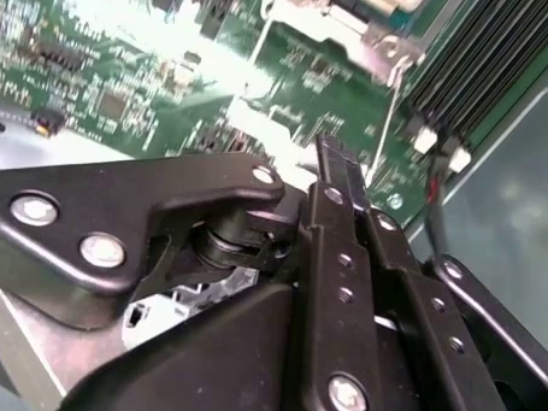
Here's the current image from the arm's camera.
the depth at the surface at (287, 392) (metres)?
Answer:
0.07 metres
the depth at the surface at (498, 197) (metres)?
Answer:
0.21 metres
Kindly provide the distance between the surface at (287, 392) and the surface at (431, 266). Answer in metres.
Answer:
0.07 metres
Along the camera's viewing axis, how much farther is the surface at (525, 362) than the surface at (21, 264) (metres)?
Answer:
0.03 metres
How far away does the surface at (495, 171) sit from the point where this was shot (metres)?
Answer:
0.22 metres
